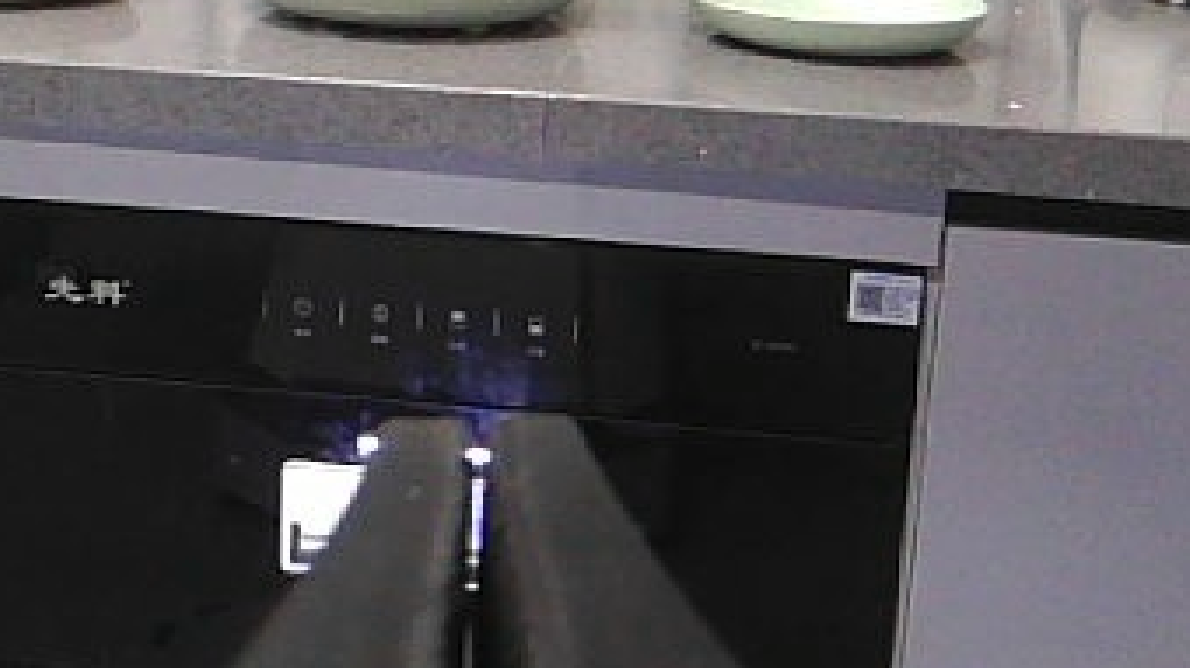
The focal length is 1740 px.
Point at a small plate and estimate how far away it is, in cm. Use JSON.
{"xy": [897, 26], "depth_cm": 108.3}
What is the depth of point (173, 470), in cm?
108.6
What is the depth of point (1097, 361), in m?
0.983
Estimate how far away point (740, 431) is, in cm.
102.9
